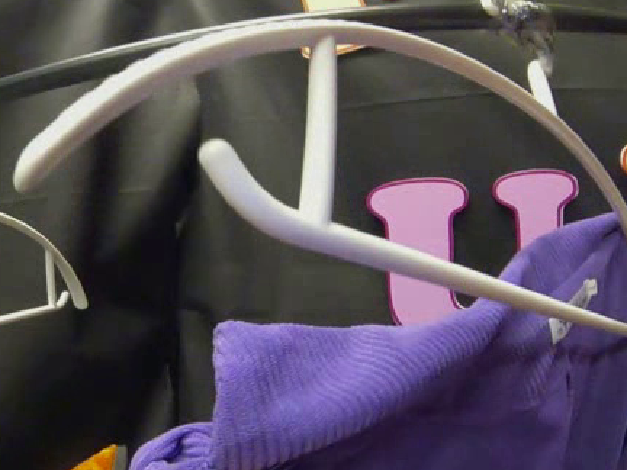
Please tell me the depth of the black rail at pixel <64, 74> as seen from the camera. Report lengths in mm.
206 mm from the camera.
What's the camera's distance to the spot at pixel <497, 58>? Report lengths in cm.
That's 61.4 cm.
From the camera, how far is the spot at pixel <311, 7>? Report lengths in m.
It's about 0.738 m away.
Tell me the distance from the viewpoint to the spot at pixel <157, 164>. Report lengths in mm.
704 mm, roughly.
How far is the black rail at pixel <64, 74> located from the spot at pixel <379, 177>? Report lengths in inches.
20.2 in
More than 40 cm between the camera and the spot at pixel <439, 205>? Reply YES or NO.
YES
